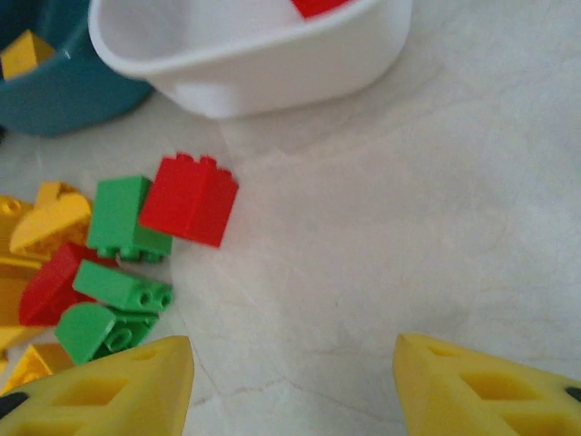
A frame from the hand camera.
Q: Would you be wrong to say the red block at (192, 194) is in neither the centre nor the right of the picture?
A: no
Q: Splitting the photo down the middle, which half would be wrong to throw away if the red block at (192, 194) is needed, left or right?
A: left
Q: Mirror this picture across its horizontal midline: is the yellow brick at (29, 50) now right or left of centre?
A: left
Q: Suppose you trimmed away the right half of the picture. Would most of the teal tub at (73, 93) remain?
A: yes
Q: Turning the photo upside down by spinning it 180 degrees, on which side would the teal tub at (73, 93) appear, right or left?
A: right
Q: Which half of a non-mirrored copy of this photo contains the yellow brick at (29, 50), left or right?
A: left
